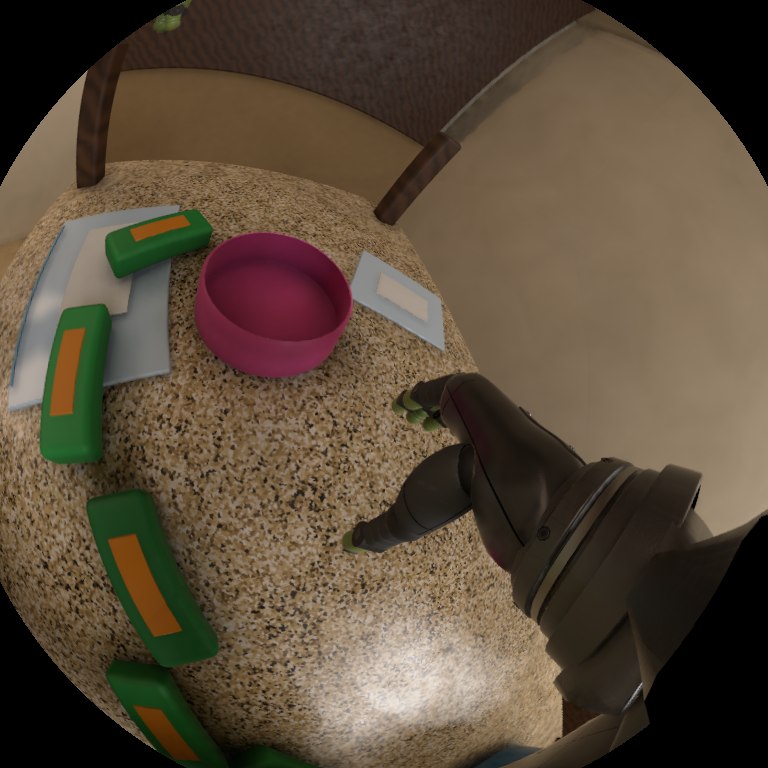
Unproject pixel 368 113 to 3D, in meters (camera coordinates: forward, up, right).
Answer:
(0.721, 1.228, -0.070)

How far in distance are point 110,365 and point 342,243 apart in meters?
0.382

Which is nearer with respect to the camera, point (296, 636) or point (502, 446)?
point (502, 446)

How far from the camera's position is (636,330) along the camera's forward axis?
22.62 inches

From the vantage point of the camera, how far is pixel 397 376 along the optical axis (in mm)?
329

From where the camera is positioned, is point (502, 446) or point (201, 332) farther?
point (201, 332)

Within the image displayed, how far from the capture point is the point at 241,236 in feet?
0.715

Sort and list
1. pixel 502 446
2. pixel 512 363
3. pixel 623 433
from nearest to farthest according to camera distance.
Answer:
pixel 502 446 → pixel 623 433 → pixel 512 363

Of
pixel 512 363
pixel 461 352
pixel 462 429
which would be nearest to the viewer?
pixel 462 429

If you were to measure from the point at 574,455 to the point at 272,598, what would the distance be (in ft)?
0.734

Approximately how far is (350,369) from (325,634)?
0.898 ft

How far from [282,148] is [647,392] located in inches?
70.27

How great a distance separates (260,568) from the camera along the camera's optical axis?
0.499 ft

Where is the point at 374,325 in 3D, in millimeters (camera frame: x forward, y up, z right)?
(347, 79, -13)

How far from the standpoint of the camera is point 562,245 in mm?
741

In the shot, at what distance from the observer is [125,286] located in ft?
0.509

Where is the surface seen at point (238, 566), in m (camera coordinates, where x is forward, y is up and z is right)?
(0.143, -0.140, -0.112)

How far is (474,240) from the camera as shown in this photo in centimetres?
105.0

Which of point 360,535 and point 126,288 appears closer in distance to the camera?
point 360,535

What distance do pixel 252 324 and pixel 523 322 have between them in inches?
39.38

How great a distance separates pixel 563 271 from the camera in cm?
76.2

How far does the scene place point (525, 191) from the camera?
0.797 meters

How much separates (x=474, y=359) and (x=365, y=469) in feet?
3.292
